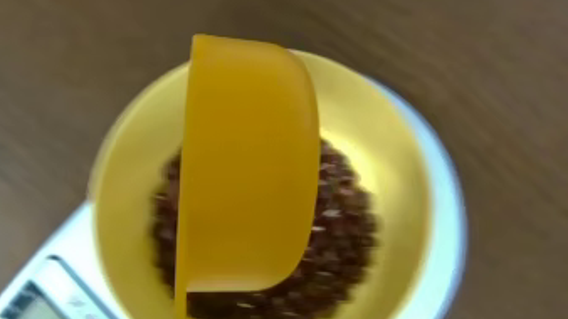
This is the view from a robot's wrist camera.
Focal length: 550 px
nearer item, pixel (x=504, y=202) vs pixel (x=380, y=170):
Pixel (x=380, y=170).
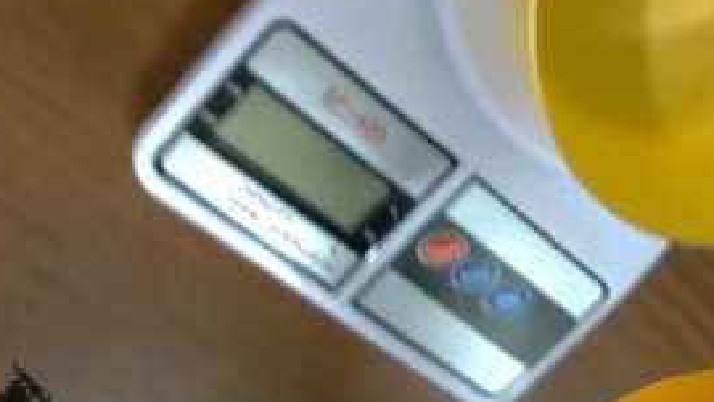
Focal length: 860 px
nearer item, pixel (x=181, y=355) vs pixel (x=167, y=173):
Pixel (x=167, y=173).
